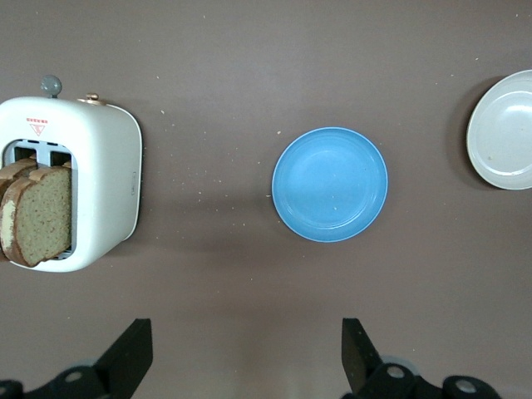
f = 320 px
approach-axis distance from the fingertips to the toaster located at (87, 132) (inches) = 9.2
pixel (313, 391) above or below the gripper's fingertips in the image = below
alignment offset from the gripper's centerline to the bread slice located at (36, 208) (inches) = 9.8 left, 1.6 up
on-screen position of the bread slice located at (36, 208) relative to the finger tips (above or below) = above
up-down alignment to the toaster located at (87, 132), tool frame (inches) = 5.0 up
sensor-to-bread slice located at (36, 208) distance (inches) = 14.0
